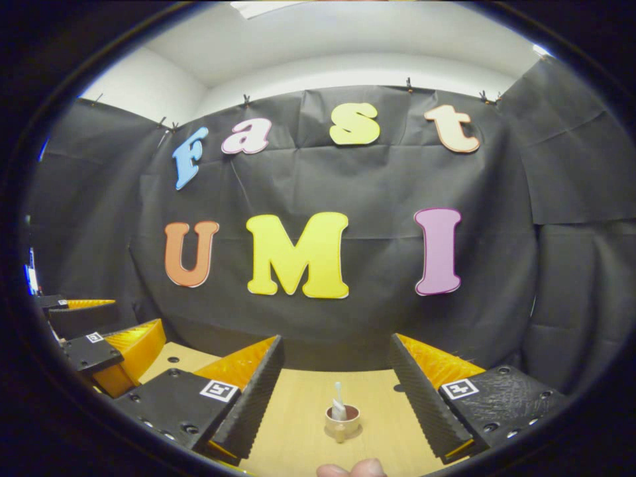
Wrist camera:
How far away does the spot at pixel (460,227) sit from the point where this was shot? Answer: about 70.9 cm
In three-dimensional space, how far apart are the spot at pixel (209,312) and the spot at pixel (271,277)? Answer: about 40.2 cm
Under 50 cm from the camera, the spot at pixel (502,258)? Answer: no
